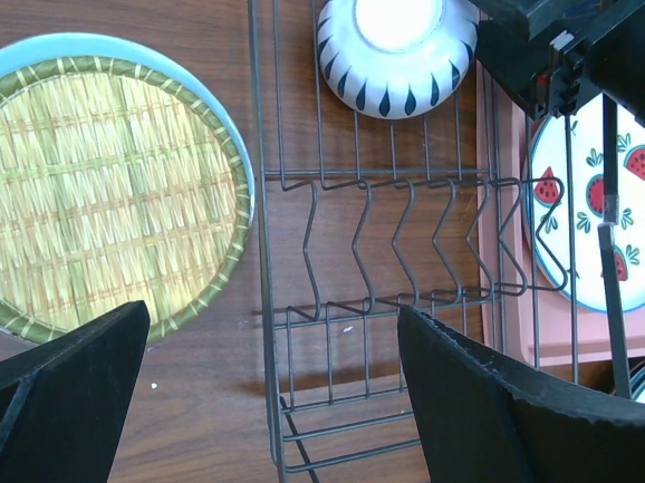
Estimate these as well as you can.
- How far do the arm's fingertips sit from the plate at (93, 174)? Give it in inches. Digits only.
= 7.2
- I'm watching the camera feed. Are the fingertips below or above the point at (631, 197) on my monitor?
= below
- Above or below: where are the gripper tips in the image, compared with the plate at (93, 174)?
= below
